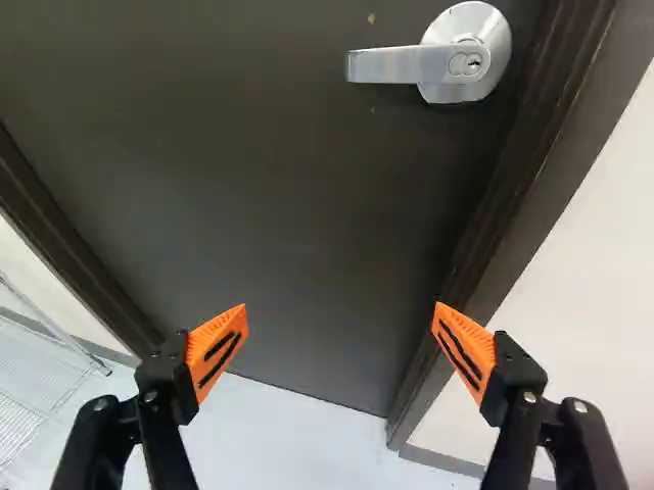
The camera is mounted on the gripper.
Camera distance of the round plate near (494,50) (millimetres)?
221 millimetres

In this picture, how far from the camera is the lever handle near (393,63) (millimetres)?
228 millimetres

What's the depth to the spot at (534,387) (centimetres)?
10.8 centimetres

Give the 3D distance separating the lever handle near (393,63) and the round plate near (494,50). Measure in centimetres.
9.3 centimetres

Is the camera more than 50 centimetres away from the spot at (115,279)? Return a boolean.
True

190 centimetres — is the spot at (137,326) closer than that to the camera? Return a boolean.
True

